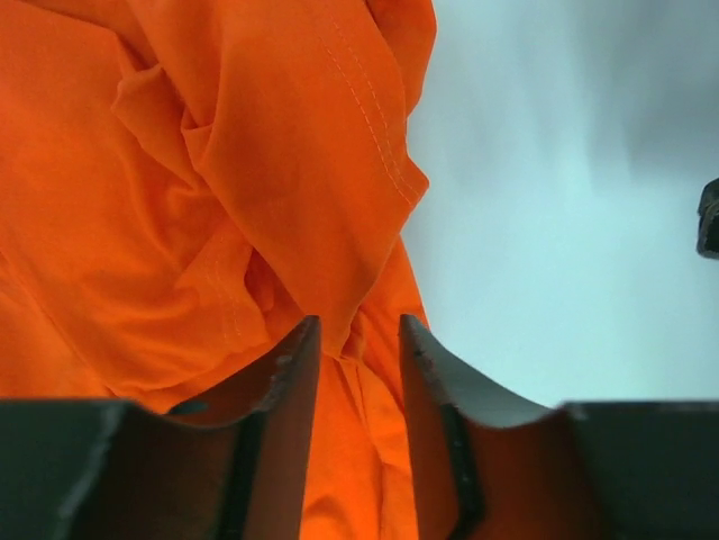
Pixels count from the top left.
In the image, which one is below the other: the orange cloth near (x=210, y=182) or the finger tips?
the finger tips
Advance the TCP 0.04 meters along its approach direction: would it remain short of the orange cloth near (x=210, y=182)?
yes
